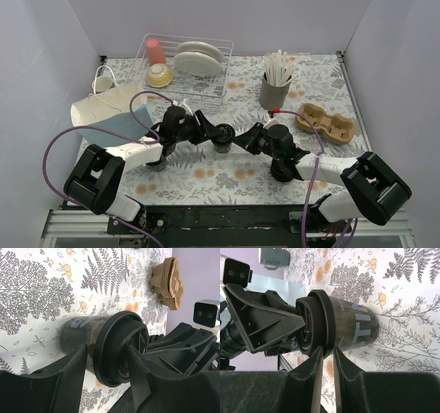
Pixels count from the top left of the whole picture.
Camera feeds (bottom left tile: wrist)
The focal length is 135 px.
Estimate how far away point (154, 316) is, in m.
0.501
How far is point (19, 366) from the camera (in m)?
0.159
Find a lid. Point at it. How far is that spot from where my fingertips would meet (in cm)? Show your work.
Where the fingertips would meet: at (106, 348), depth ≈ 14.9 cm
Lid: at (113, 347), depth ≈ 12.8 cm
Ahead = object depth - fingertip depth = 12.8 - 14.9 = -2.1 cm
Right of the fingertips ≈ 0.7 cm
Down from the fingertips ≈ -0.3 cm
Distance = √(ahead² + right² + down²) = √((-2.1)² + 0.7² + (-0.3)²) = 2.2 cm
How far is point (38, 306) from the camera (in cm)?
16.6
